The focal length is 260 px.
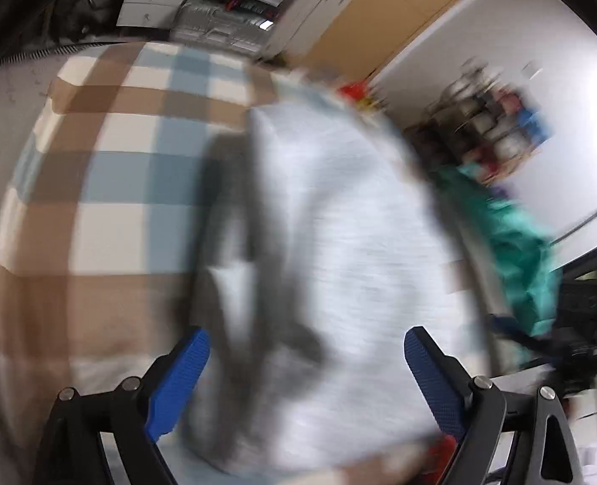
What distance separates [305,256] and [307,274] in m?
0.01

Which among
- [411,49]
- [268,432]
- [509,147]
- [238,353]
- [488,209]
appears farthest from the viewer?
[411,49]

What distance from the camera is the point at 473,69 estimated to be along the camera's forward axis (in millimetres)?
1064

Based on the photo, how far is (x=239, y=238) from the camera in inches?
8.52

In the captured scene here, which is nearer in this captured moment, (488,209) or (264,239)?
(264,239)

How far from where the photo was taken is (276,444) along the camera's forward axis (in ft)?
0.42

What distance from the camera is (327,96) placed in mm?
532

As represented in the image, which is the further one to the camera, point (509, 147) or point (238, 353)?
point (509, 147)

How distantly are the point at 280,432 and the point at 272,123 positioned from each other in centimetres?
27.9

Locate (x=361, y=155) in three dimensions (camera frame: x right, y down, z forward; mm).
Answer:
(73, -102, 288)

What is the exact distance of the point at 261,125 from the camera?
9.91 inches

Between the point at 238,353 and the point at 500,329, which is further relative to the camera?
the point at 500,329

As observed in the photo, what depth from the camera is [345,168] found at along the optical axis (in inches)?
10.48

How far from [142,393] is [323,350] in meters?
0.13

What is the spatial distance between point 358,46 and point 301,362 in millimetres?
2327

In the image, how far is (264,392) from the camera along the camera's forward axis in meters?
0.15

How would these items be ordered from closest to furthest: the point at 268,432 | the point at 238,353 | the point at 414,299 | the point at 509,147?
the point at 268,432 → the point at 238,353 → the point at 414,299 → the point at 509,147

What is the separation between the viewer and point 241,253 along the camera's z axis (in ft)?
0.69

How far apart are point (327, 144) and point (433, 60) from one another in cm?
218.2

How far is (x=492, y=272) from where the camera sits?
0.49 metres

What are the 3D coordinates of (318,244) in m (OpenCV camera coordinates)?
(0.016, 0.002, 0.208)

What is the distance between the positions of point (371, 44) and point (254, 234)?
7.485 feet

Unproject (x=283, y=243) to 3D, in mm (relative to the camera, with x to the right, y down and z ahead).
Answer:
(-12, 1, 205)
